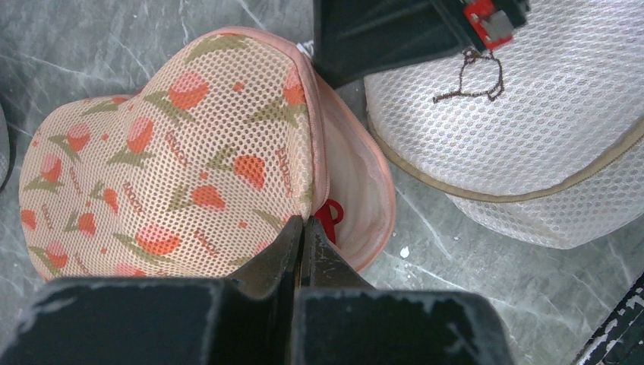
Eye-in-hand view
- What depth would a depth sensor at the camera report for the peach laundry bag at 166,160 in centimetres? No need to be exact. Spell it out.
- Nineteen centimetres
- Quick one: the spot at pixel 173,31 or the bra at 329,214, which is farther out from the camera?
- The spot at pixel 173,31
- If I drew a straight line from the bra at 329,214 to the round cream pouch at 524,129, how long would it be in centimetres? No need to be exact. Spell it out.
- Twelve centimetres
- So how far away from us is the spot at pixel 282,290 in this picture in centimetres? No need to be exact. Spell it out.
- Seven centimetres
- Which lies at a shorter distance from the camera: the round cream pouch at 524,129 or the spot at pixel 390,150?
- The round cream pouch at 524,129
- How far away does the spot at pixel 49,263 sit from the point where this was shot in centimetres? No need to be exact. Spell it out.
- Twenty-six centimetres
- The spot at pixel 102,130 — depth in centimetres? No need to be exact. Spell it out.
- Twenty-three centimetres
